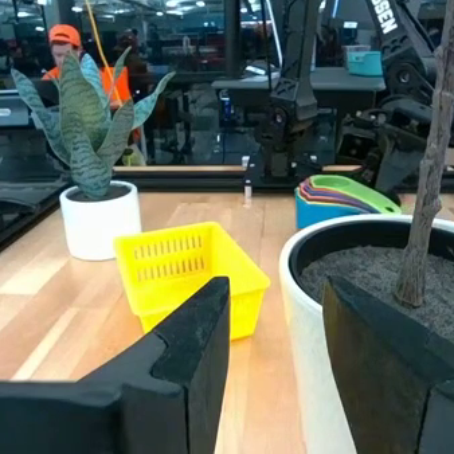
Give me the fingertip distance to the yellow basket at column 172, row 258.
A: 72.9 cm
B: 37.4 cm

B

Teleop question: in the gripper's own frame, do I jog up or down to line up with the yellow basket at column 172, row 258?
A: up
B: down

B

